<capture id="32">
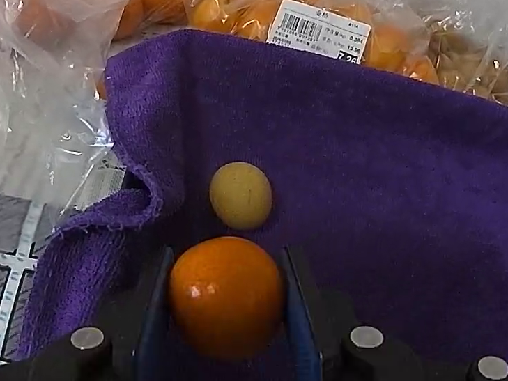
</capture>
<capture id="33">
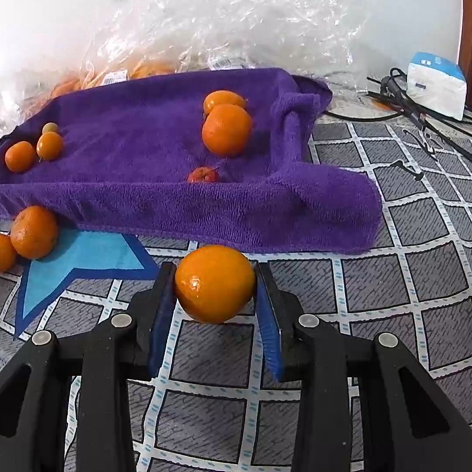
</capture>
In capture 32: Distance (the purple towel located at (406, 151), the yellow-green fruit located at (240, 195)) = 10.8 cm
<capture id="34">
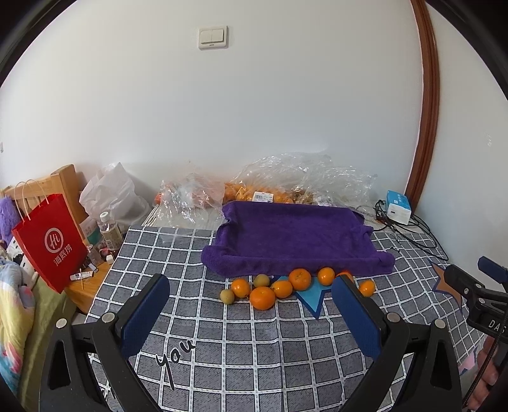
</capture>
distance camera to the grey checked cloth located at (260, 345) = 23.6 cm
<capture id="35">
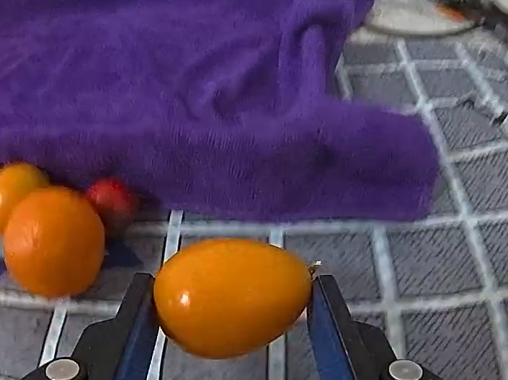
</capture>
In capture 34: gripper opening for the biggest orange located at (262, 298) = 4.1 cm
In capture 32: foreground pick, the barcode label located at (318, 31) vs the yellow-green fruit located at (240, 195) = the yellow-green fruit
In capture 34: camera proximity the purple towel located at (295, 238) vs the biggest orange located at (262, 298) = the biggest orange
